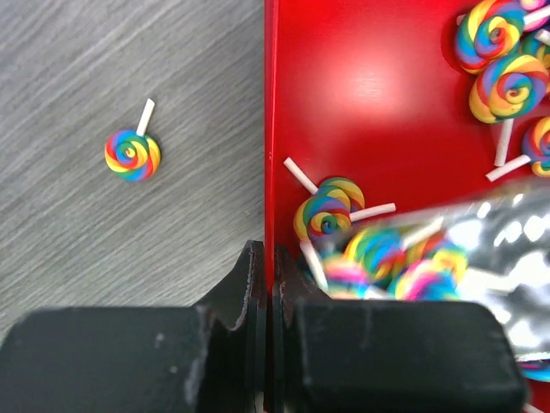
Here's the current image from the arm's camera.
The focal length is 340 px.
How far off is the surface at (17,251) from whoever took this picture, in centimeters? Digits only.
18.4

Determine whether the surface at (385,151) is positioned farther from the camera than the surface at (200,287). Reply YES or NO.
NO

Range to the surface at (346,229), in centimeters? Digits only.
15.3

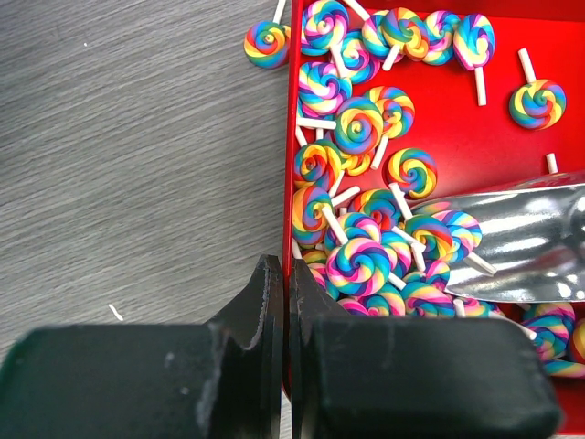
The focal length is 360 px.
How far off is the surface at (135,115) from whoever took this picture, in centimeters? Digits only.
19.2

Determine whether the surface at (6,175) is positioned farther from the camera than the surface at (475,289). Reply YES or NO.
YES

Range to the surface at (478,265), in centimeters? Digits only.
16.3

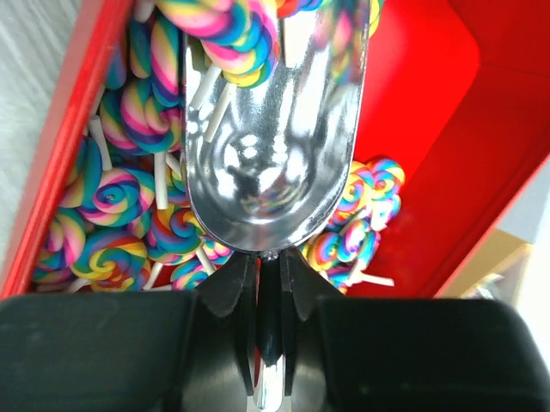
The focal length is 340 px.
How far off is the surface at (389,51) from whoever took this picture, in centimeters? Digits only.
17.1

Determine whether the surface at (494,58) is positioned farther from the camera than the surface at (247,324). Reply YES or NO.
YES

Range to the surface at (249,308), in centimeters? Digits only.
8.6

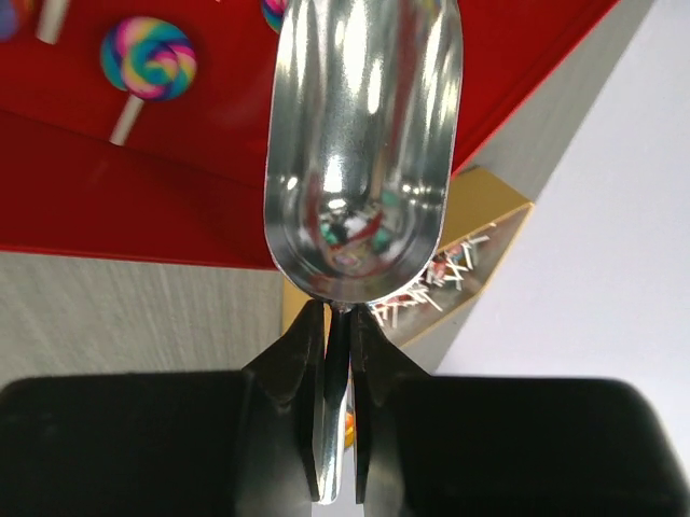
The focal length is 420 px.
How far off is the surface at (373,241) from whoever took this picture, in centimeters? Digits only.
13.2

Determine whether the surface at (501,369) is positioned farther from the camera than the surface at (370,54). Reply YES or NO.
YES

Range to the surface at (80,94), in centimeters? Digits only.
12.9

